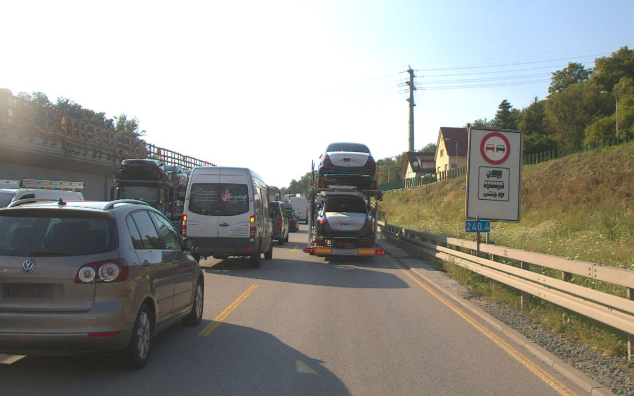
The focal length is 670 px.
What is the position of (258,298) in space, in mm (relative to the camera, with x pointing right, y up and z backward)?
(-1043, -1704, -11899)

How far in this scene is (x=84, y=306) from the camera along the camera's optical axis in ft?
18.1

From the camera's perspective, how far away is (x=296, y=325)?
9158 millimetres

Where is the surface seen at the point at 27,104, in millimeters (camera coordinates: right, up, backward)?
(-14458, 4471, -34137)

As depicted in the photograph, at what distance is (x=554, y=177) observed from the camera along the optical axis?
165 feet

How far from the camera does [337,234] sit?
2048 cm

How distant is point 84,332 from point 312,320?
4487mm

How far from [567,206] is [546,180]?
10355 mm

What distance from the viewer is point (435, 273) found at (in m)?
17.2

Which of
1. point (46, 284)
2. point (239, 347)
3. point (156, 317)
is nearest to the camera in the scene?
point (46, 284)

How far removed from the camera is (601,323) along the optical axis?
25.2 feet

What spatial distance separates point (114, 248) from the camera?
5.99 m

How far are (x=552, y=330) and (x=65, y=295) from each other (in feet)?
20.2

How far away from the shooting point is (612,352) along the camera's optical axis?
7118 millimetres

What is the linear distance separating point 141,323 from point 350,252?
47.8 feet

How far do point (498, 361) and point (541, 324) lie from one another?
2612 mm

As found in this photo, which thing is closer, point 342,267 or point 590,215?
point 342,267

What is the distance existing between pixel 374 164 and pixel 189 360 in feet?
46.1

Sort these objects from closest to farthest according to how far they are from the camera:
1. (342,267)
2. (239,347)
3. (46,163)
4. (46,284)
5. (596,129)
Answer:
(46,284), (239,347), (342,267), (46,163), (596,129)

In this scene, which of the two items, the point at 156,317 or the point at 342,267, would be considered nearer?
the point at 156,317

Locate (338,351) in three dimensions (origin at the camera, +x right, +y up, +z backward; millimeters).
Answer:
(239, -1639, -7447)

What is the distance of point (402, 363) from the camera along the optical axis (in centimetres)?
680

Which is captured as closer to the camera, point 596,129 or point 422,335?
point 422,335
